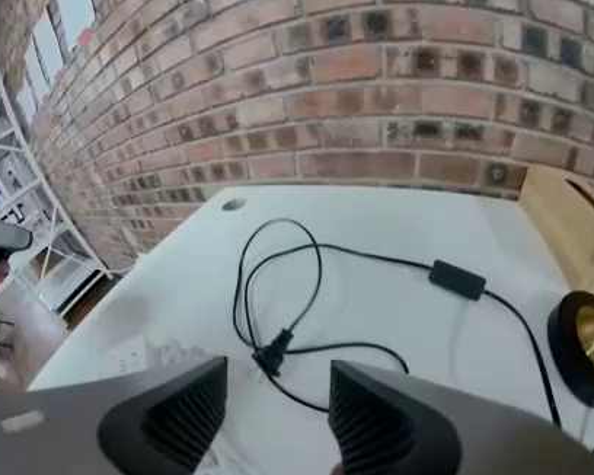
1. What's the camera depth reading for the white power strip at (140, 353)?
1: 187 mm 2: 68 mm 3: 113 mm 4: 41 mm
1
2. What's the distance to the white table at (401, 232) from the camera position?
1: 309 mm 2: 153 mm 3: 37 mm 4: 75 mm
1
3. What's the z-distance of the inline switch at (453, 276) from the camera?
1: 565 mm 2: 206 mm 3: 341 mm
2
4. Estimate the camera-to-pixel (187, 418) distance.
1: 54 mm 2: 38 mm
1
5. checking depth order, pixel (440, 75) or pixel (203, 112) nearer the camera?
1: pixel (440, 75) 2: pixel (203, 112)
1
